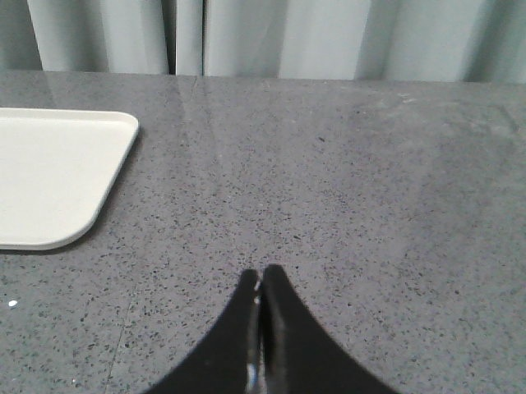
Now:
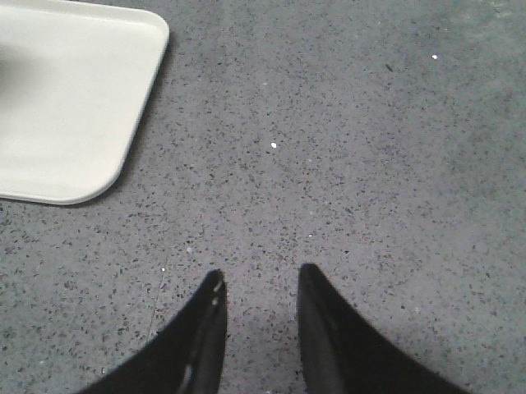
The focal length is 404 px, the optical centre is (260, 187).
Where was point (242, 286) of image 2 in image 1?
[204, 301]
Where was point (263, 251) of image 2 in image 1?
[223, 273]
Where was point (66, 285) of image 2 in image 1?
[40, 314]
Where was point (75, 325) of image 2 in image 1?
[47, 346]
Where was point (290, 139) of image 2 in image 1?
[243, 191]
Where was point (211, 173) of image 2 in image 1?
[175, 219]
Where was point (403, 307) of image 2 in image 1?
[349, 305]
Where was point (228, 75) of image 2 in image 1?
[189, 152]
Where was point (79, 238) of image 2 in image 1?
[54, 277]
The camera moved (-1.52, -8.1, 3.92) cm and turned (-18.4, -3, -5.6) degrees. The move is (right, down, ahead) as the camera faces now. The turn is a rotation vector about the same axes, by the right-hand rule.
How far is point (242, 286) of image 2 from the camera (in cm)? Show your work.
In image 1: (204, 301)
Lens distortion: small
Without the rotation = (204, 301) rotated by (18.4, 3, 5.6) degrees = (223, 164)
Shift in y = 164 − 286 = -122 px
Pixels from centre = 164 − 187 = -23 px
Depth = (focal length × move down − pixels from centre × move ahead) ÷ shift = (404 × (-8.1) − (-23) × 3.92) ÷ (-122) = (-3272.4 − (-90.16)) ÷ (-122) = -3182.24 ÷ (-122) = 26.1 cm
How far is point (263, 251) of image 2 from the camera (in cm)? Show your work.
In image 1: (223, 273)
Lens distortion: small
Without the rotation = (223, 273) rotated by (18.4, 3, 5.6) degrees = (243, 139)
Shift in y = 139 − 251 = -112 px
Pixels from centre = 139 − 187 = -48 px
Depth = (focal length × move down − pixels from centre × move ahead) ÷ shift = (404 × (-8.1) − (-48) × 3.92) ÷ (-112) = (-3272.4 − (-188.16)) ÷ (-112) = -3084.24 ÷ (-112) = 27.5 cm
